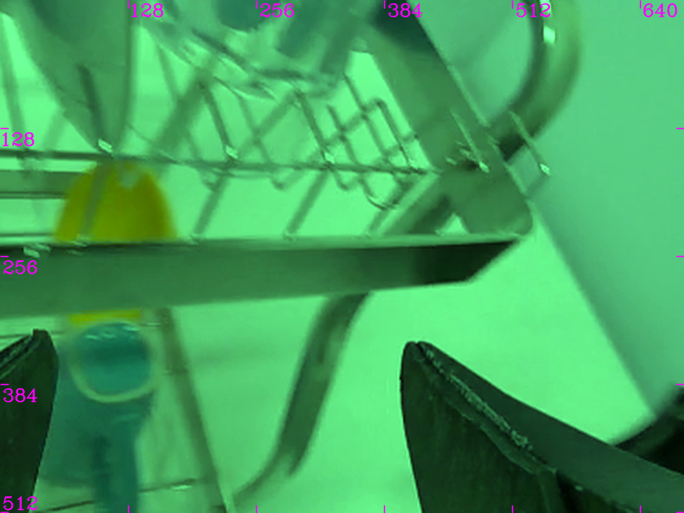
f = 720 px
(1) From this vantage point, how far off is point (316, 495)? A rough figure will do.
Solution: 58 cm
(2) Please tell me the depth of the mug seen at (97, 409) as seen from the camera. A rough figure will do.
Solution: 37 cm
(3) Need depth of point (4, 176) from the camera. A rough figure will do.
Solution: 52 cm
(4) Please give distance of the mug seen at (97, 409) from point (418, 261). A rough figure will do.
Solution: 21 cm
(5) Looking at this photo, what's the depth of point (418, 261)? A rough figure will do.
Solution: 25 cm
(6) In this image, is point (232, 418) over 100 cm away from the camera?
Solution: nope
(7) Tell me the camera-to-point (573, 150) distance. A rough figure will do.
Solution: 100 cm
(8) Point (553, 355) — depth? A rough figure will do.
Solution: 84 cm
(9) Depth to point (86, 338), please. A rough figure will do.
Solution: 38 cm
